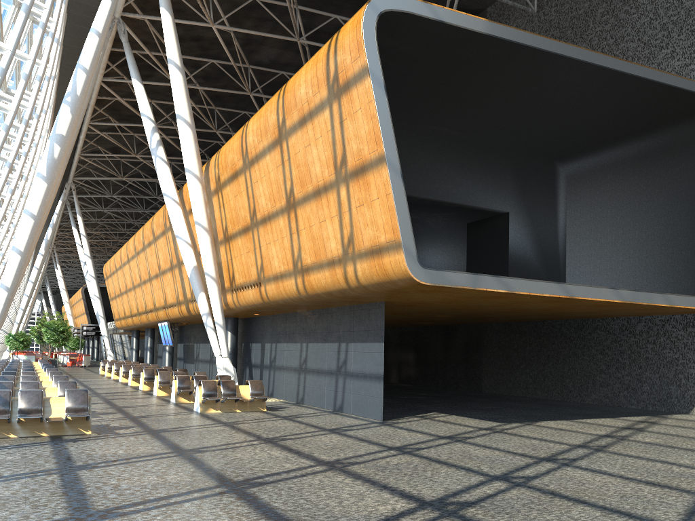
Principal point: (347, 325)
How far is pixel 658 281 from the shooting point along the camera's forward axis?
1839 centimetres

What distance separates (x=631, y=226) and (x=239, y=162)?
12.5 meters

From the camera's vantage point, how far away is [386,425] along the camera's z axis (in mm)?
14217

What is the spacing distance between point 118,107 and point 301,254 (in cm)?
2959

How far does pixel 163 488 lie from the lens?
24.2 feet

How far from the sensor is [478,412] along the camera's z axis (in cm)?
1806

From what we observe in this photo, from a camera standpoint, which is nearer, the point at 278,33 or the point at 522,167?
the point at 522,167

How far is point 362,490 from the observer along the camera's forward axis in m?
7.54

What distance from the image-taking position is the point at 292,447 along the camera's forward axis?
10.7 metres

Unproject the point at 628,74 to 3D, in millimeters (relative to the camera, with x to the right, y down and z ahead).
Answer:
(6761, -6039, 14381)

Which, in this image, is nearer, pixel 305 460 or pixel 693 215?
pixel 305 460

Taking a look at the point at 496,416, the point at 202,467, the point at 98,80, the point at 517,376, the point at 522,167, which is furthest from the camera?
the point at 98,80

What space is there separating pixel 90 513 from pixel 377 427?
8.31 m

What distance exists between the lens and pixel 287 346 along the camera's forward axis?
815 inches

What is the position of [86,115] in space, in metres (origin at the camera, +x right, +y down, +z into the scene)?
(-14.53, -11.69, 33.32)

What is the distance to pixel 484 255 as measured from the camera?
69.8ft

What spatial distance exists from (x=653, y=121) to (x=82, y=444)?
1754 centimetres

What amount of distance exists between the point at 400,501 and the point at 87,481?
13.2 feet

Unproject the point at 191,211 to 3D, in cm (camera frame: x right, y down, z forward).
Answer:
(-582, -424, 2235)

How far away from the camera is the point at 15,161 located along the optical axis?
1874 centimetres

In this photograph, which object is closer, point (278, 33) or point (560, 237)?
point (560, 237)

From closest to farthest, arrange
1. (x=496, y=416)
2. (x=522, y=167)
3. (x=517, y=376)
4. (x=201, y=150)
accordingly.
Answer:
(x=496, y=416), (x=522, y=167), (x=517, y=376), (x=201, y=150)

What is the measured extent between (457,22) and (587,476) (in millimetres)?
8941
